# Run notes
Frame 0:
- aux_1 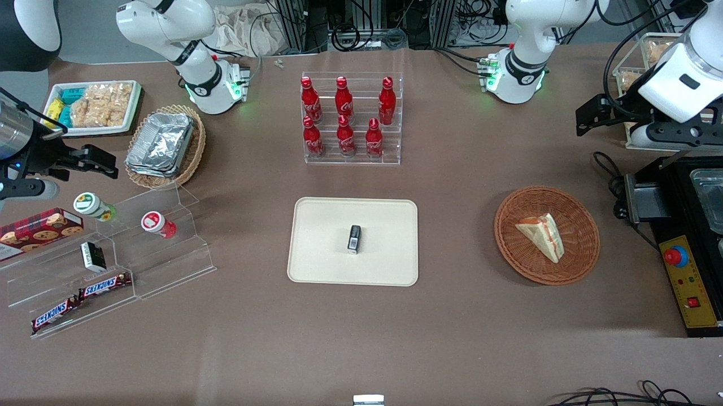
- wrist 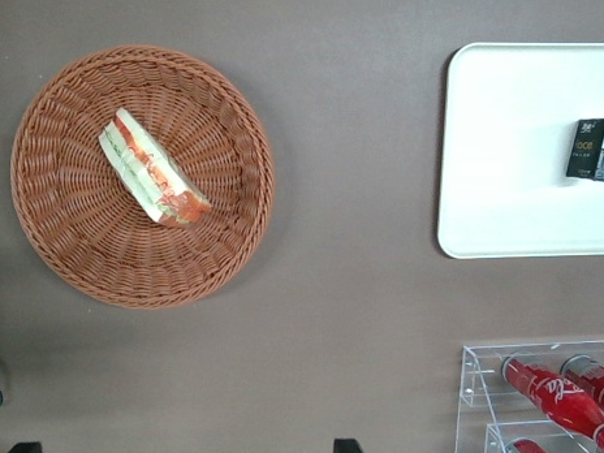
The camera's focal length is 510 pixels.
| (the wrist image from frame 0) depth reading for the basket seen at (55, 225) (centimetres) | 57.0 |
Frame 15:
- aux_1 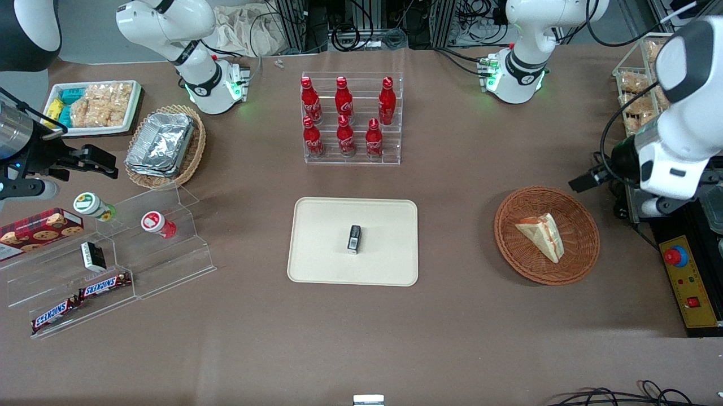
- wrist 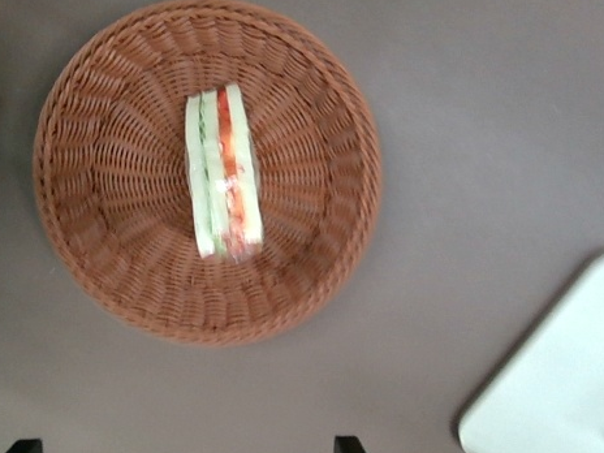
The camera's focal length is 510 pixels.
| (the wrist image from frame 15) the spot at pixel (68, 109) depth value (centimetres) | 40.9 |
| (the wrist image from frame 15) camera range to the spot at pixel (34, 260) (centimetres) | 47.7 |
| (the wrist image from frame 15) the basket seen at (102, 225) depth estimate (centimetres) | 46.3 |
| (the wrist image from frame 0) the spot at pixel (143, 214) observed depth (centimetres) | 59.8 |
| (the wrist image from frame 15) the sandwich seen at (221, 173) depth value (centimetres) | 38.1 |
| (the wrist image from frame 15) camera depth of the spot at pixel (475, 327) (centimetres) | 53.1 |
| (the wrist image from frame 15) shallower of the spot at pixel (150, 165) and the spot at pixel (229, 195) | spot at pixel (229, 195) |
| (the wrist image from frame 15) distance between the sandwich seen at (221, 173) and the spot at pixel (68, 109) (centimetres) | 14.9 |
